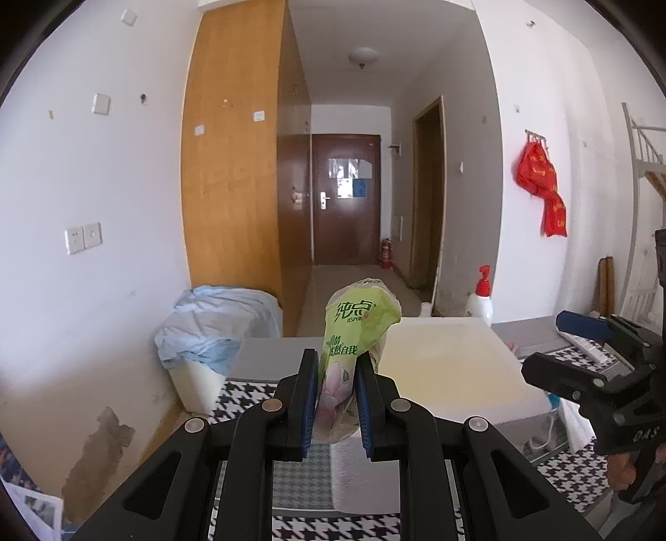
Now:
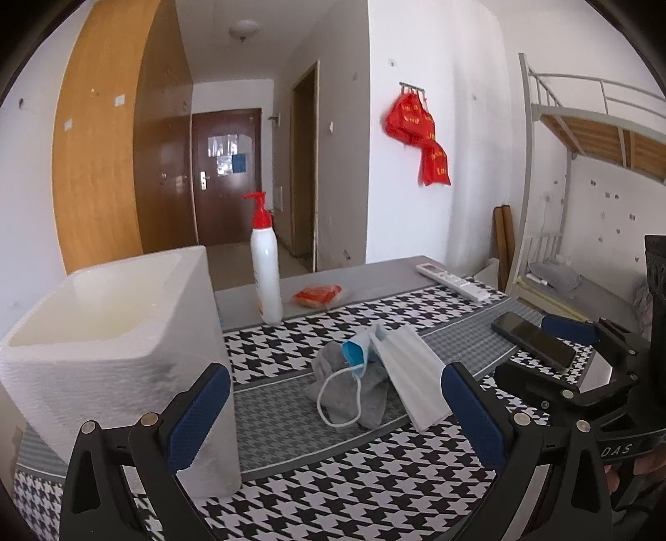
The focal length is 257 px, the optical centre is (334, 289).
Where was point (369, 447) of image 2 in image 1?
[548, 462]
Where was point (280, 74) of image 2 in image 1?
[398, 104]
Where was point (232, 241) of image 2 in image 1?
[348, 263]
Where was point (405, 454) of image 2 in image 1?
[565, 467]
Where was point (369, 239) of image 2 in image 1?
[495, 285]
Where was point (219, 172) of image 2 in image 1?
[340, 194]
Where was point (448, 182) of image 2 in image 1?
[565, 234]
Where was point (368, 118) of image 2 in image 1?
[501, 166]
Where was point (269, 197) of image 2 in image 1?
[386, 224]
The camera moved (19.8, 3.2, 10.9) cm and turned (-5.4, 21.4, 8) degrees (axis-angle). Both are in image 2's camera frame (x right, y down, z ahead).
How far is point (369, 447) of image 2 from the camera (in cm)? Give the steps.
In image 1: (548, 462)
Lens distortion: too large to triangulate
Estimated depth ~ 20.4 cm
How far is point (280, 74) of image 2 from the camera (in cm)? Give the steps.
In image 1: (398, 104)
Lens distortion: too large to triangulate
Estimated depth ~ 250.3 cm
